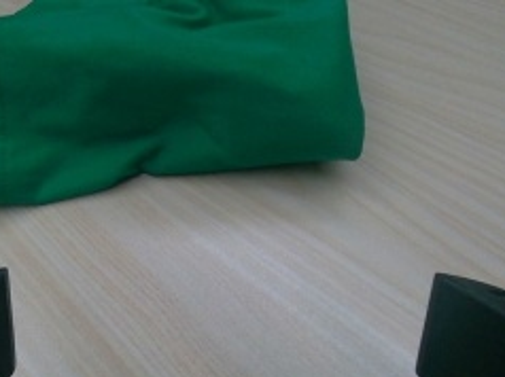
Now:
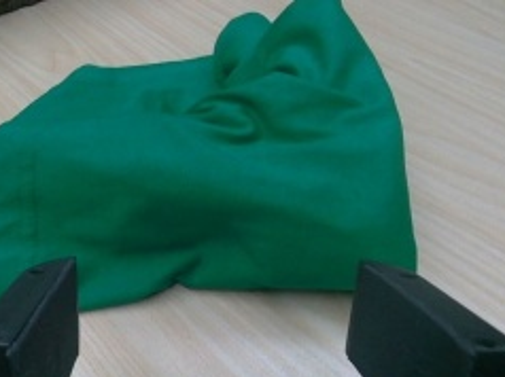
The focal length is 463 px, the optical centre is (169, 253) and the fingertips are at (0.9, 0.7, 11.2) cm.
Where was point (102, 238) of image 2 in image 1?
[67, 126]
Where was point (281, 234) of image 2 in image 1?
[235, 104]
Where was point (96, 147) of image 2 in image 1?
[54, 33]
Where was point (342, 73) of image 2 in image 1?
out of view
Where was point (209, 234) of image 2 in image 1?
[169, 116]
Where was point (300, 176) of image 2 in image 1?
[249, 48]
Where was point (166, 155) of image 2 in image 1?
[122, 36]
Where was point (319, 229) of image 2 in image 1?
[269, 95]
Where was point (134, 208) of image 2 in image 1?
[95, 91]
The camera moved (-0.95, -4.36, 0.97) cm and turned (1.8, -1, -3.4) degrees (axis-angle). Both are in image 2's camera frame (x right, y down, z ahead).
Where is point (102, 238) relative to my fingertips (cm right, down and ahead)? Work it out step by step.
In image 1: (67, 126)
Lens distortion: small
Without the rotation = (67, 126) rotated by (-1.8, 1, 3.4) degrees = (83, 136)
Disparity in y = 136 − 238 = -102 px
Pixels from centre = 136 − 253 = -117 px
Depth = (focal length × move down − pixels from centre × move ahead) / disparity = (463 × (-4.36) − (-117) × 0.97) / (-102) = (-2018.68 − (-113.49)) / (-102) = -1905.19 / (-102) = 18.7 cm
Right of the camera = (x − centre x) × depth / focal length = (102 − 169) × 18.7 / 463 = -2.7 cm
Down from the camera = (y − centre y) × depth / focal length = (238 − 253) × 18.7 / 463 = -0.6 cm
From the fingertips = (right, down, depth) − fingertips = (-2.7, -0.6, 18.7) − (0.9, 0.7, 11.2) = (-3.6, -1.3, 7.5) cm
Between the fingers? no
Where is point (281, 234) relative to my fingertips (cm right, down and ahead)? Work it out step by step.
In image 1: (235, 104)
Lens distortion: small
Without the rotation = (235, 104) rotated by (-1.8, 1, 3.4) degrees = (251, 124)
Disparity in y = 124 − 234 = -110 px
Pixels from centre = 124 − 253 = -129 px
Depth = (focal length × move down − pixels from centre × move ahead) / disparity = (463 × (-4.36) − (-129) × 0.97) / (-110) = (-2018.68 − (-125.13)) / (-110) = -1893.55 / (-110) = 17.2 cm
Right of the camera = (x − centre x) × depth / focal length = (281 − 169) × 17.2 / 463 = 4.2 cm
Down from the camera = (y − centre y) × depth / focal length = (234 − 253) × 17.2 / 463 = -0.7 cm
From the fingertips = (right, down, depth) − fingertips = (4.2, -0.7, 17.2) − (0.9, 0.7, 11.2) = (3.3, -1.4, 6.0) cm
Between the fingers? no
